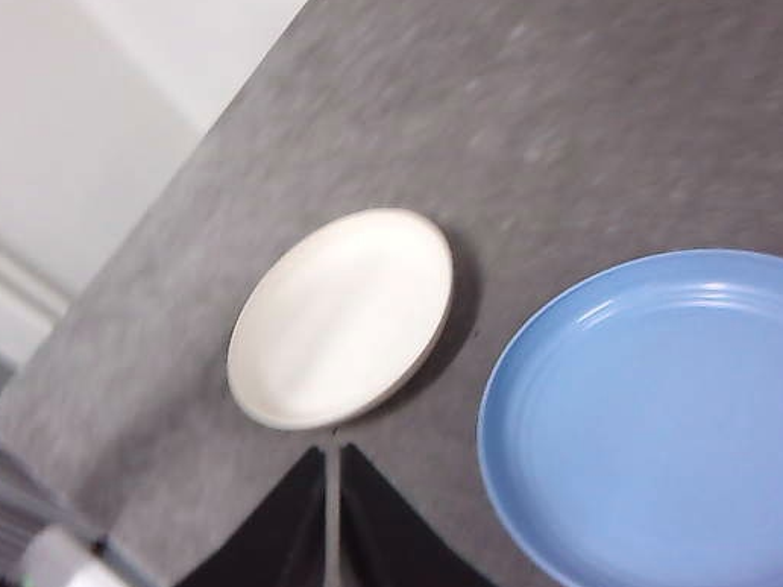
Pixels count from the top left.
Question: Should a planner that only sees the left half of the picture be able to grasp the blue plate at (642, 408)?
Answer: No

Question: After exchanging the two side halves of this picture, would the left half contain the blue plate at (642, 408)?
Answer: Yes

